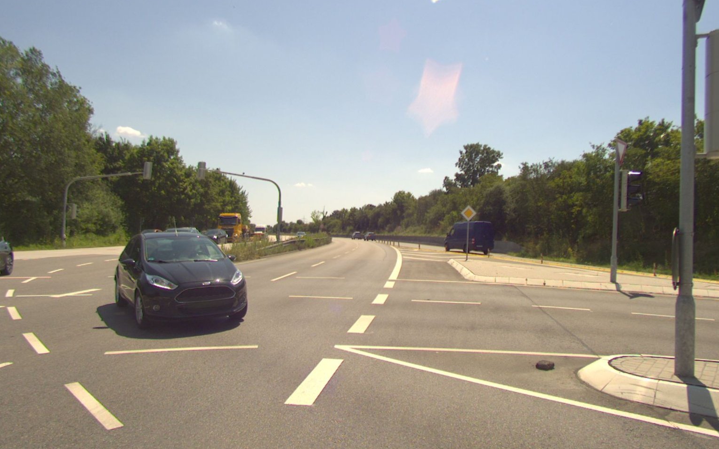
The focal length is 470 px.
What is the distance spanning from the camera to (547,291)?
1326cm

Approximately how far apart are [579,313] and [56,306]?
1043cm

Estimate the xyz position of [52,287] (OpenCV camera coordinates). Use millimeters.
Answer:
(-8169, 1618, 12260)

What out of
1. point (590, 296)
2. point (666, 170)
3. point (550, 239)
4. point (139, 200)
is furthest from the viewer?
point (139, 200)

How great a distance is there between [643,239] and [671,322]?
89.3ft

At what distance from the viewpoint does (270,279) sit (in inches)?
595

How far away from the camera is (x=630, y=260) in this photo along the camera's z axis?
31102mm

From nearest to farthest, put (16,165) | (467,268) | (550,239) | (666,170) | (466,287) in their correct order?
(466,287), (467,268), (666,170), (16,165), (550,239)

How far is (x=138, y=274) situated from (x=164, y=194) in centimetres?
5056

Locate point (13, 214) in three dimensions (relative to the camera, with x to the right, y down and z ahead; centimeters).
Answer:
(-2819, -82, 3754)

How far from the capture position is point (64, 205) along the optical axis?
3669 cm

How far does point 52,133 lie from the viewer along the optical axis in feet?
115

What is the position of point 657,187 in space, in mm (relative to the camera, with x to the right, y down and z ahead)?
(21746, -2634, 34913)

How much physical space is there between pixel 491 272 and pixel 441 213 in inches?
1863

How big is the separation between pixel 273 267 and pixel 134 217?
4213 cm

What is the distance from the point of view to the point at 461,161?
6975 cm

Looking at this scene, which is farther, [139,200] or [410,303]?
[139,200]

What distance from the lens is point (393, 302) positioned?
10.5 meters

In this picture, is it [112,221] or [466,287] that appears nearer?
[466,287]

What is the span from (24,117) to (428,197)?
51166mm

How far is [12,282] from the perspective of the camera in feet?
42.5

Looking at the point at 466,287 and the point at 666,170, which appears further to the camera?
the point at 666,170

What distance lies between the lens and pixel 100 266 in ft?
62.5
